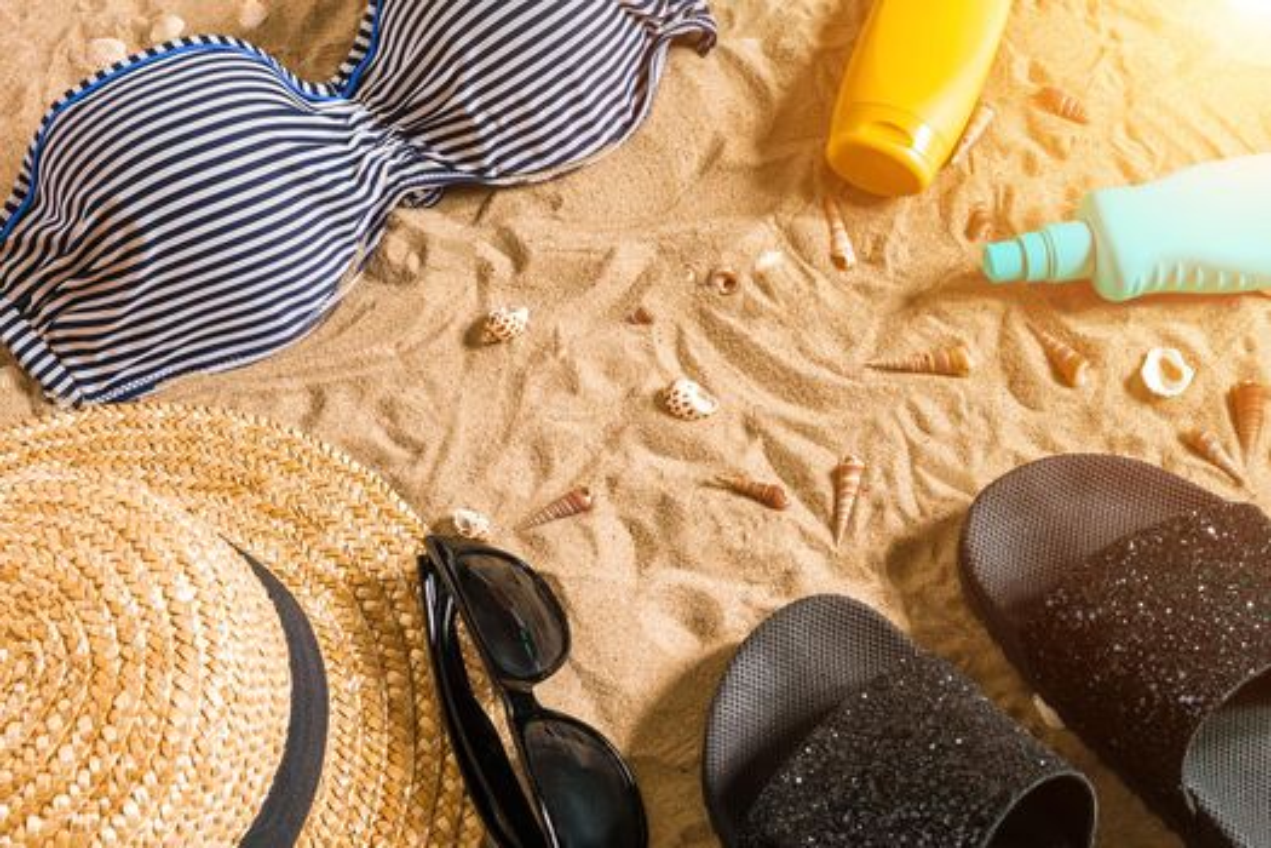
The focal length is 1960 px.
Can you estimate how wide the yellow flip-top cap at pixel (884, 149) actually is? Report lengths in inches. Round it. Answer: 2in
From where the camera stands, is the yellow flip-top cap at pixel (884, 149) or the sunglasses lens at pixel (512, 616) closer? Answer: the sunglasses lens
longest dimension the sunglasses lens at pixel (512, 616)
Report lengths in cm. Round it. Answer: 5cm
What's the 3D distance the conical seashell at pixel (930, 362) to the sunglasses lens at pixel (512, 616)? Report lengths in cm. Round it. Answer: 21cm
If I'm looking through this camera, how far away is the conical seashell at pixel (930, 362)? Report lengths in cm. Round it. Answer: 78cm
